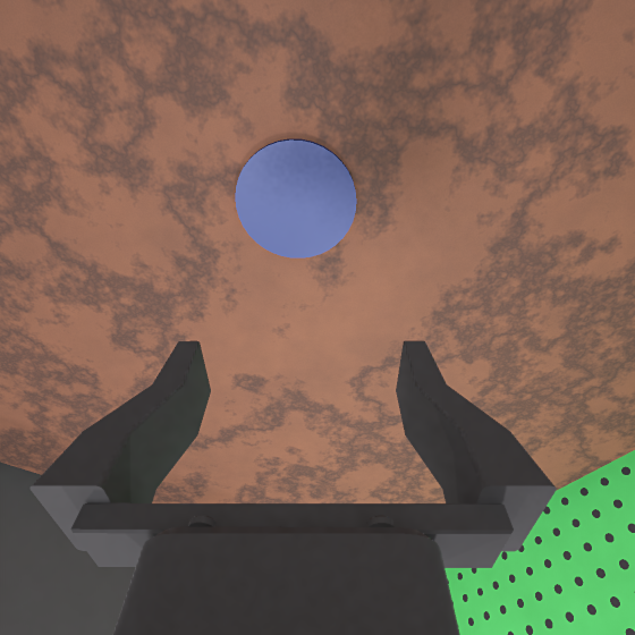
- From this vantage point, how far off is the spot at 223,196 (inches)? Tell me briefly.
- In this image, the depth of the spot at 223,196 is roughly 11.2 inches.
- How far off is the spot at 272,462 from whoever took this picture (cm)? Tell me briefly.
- Relative to the camera, the spot at 272,462 sits at a depth of 47.6 centimetres.
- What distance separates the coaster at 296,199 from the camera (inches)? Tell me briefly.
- The z-distance from the camera to the coaster at 296,199 is 11.0 inches.
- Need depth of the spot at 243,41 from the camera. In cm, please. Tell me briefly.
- The camera is separated from the spot at 243,41 by 22.9 centimetres.
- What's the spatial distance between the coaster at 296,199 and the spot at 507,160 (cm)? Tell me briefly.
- The estimated distance from the spot at 507,160 to the coaster at 296,199 is 14.3 centimetres.
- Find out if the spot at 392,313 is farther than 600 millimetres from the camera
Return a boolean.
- false
